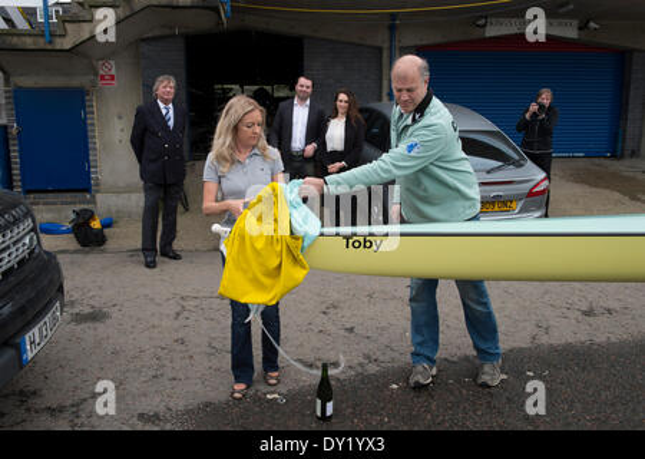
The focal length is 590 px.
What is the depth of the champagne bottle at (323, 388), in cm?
329.7
